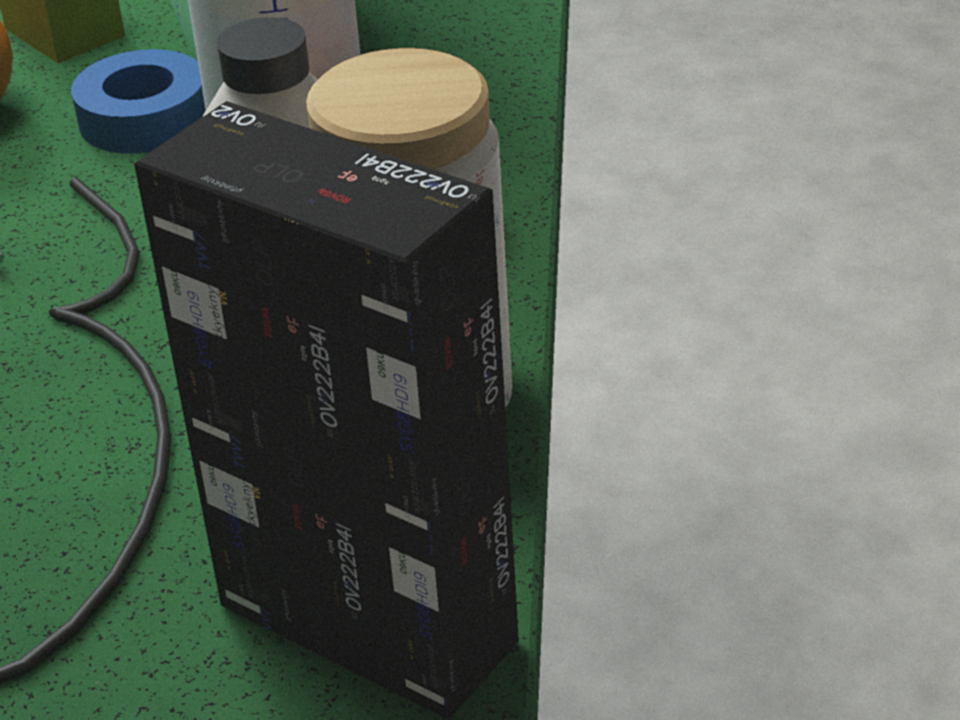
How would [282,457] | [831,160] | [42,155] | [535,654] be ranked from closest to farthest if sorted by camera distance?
[282,457] < [535,654] < [42,155] < [831,160]

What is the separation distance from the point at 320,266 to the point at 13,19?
1.620 feet

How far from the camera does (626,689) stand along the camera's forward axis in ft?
4.96

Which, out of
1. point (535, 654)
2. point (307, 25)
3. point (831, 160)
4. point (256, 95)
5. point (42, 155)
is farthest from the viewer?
point (831, 160)

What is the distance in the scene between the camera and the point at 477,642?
55.6 centimetres

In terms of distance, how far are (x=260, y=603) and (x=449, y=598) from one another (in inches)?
3.15

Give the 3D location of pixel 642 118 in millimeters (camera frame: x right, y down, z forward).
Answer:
(192, -286, 2210)

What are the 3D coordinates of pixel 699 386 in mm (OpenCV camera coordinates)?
(213, 26, 1811)

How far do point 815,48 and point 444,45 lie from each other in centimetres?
151.7

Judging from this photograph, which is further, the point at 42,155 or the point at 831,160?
the point at 831,160

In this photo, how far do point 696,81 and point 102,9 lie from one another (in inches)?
57.35

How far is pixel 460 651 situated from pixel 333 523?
0.179 feet

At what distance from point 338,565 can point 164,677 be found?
7.5 centimetres

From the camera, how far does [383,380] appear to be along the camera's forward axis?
485mm

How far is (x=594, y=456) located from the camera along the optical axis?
173.9cm

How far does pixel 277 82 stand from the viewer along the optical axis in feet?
2.06

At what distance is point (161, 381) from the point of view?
69.4 centimetres

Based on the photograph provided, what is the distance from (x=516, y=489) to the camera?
63.6cm

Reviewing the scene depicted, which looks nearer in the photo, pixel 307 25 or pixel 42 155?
pixel 307 25

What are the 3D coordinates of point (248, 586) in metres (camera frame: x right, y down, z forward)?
(-0.072, 0.071, 0.582)

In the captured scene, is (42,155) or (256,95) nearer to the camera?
(256,95)

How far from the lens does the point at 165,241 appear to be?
1.665 feet

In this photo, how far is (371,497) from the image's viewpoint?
517 millimetres
